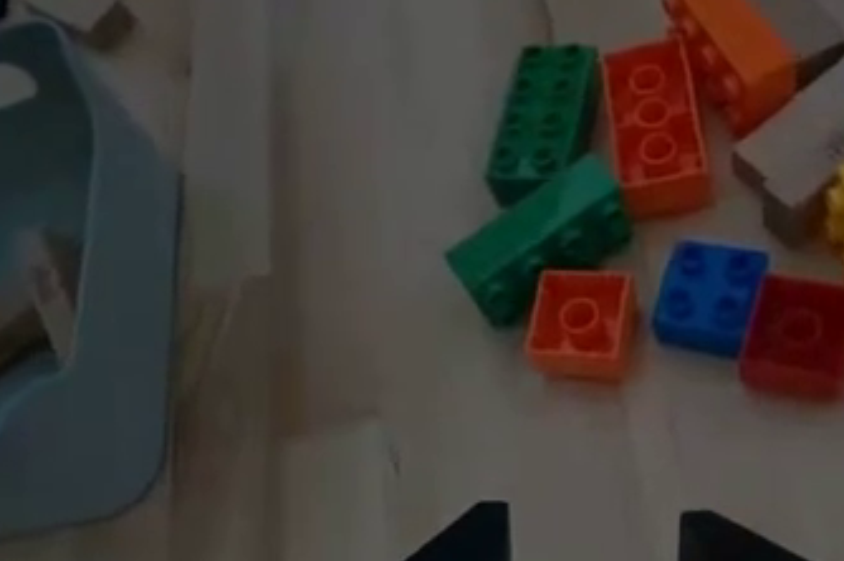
With respect to the image's vertical axis, is the blue brick at (711,274) displaced down or up from the orange brick at (655,127)? down
I'm curious, is the orange brick at (655,127) wider than 63 mm? Return a boolean. False
Hey, in this wrist-cam shot, is the green brick at (564,228) down or up from the orange brick at (655,127)? down
Is the blue brick at (711,274) too wide to grasp if the fingers open to 70 mm? Return a boolean. False
